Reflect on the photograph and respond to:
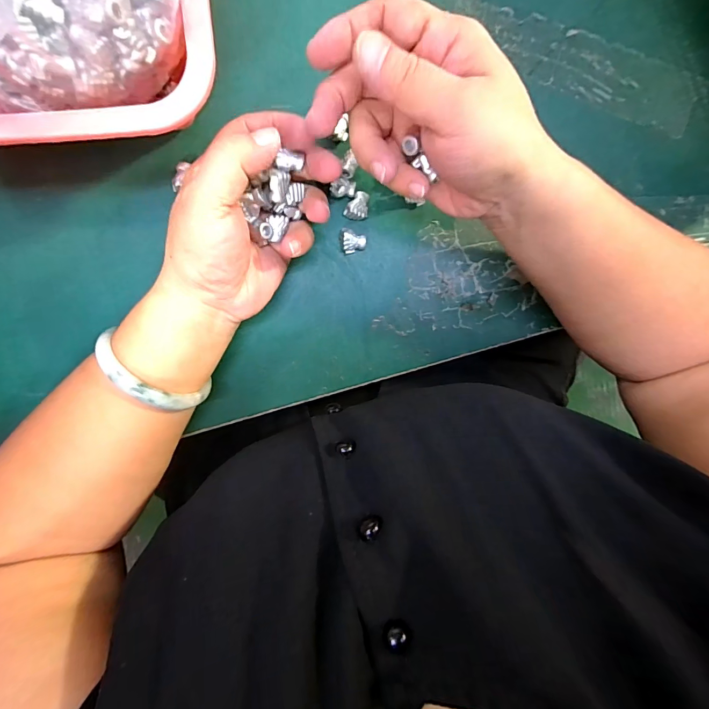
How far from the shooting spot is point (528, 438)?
206 mm

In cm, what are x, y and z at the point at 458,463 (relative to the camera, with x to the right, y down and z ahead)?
(5.2, 5.5, 19.5)

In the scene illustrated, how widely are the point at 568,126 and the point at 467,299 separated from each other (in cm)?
14.8

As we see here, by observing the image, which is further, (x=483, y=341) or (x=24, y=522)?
(x=483, y=341)

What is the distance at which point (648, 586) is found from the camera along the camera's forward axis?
5.94 inches

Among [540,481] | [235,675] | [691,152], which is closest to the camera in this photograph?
[235,675]

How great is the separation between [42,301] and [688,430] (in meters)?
0.413

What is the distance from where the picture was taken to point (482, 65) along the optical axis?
0.568 feet

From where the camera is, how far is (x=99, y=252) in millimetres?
262

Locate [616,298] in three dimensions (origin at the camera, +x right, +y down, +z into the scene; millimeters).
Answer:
(154, -33, 231)

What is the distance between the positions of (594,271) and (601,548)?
0.147 m

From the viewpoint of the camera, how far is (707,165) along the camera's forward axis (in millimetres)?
299

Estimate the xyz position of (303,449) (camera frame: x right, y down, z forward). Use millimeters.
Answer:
(-28, 53, 216)

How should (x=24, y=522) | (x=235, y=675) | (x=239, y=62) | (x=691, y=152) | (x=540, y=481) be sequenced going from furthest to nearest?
(x=691, y=152) > (x=239, y=62) > (x=24, y=522) > (x=540, y=481) > (x=235, y=675)

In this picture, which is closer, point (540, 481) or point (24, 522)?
point (540, 481)

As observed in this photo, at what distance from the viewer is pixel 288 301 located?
0.911ft

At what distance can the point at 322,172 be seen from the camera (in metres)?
0.224

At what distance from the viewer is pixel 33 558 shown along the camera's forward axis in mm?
210

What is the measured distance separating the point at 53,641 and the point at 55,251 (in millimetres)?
230

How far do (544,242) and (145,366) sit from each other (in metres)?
0.233

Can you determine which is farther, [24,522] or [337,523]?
[24,522]

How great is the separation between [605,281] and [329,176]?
0.562 ft

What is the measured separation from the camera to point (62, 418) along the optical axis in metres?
0.214
